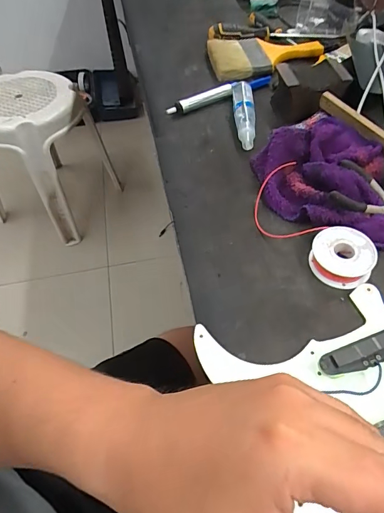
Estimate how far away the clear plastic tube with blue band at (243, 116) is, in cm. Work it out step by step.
Edges: (241, 81), (247, 151)
Physical size ≈ 9.8 cm
Size in the image = √((247 − 241)² + (151 − 81)²) = 70 px
Focal length ≈ 400 px
Depth = focal length × physical size / size in the image = 400 × 9.8 / 70 = 56.0 cm
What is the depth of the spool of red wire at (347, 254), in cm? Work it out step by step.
Edges: (308, 257), (378, 257)
Physical size ≈ 7.0 cm
Size in the image = 378 − 308 = 70 px
Depth = focal length × physical size / size in the image = 400 × 7.0 / 70 = 40.0 cm
